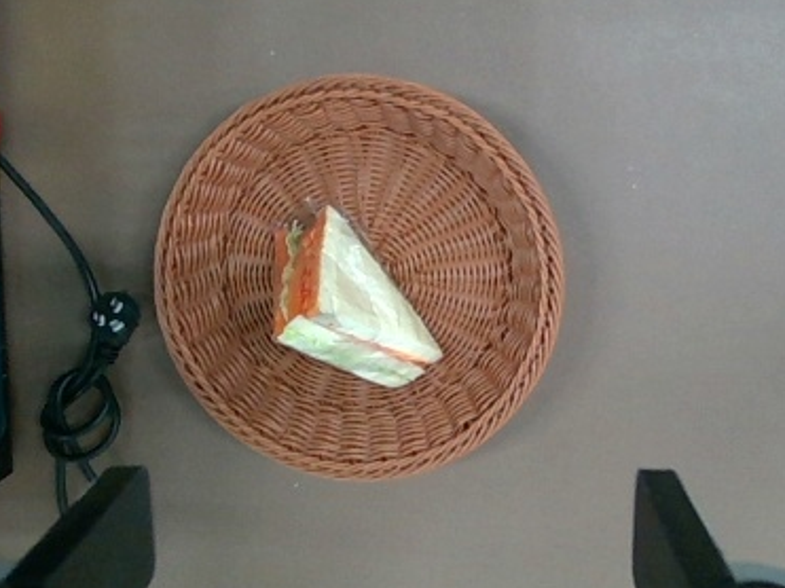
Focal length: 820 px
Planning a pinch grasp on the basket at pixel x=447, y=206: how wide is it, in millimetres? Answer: 287 millimetres
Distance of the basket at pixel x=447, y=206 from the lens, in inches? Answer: 24.1 inches
